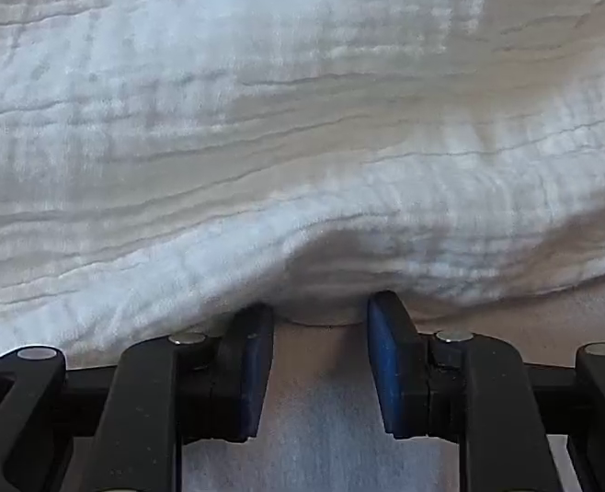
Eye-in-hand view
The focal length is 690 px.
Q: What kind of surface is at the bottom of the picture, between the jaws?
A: A pale, smooth fabric surface
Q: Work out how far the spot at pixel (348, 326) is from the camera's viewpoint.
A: It's 15.9 cm away.
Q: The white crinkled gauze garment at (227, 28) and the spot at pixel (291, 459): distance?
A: Straight line: 9.8 cm.
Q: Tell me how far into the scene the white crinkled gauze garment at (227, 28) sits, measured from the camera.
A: The camera is 13.7 cm from the white crinkled gauze garment at (227, 28).
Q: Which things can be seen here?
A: A crinkled white cloth, a pale fabric surface beneath it, and the two black and blue fingers of a gripper.
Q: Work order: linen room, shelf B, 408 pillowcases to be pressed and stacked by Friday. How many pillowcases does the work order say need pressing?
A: The work order lists 408 pillowcases.
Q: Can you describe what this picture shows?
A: A black two-fingered gripper with blue pads is positioned at the edge of a crinkled white cloth lying on a pale, smoother fabric.
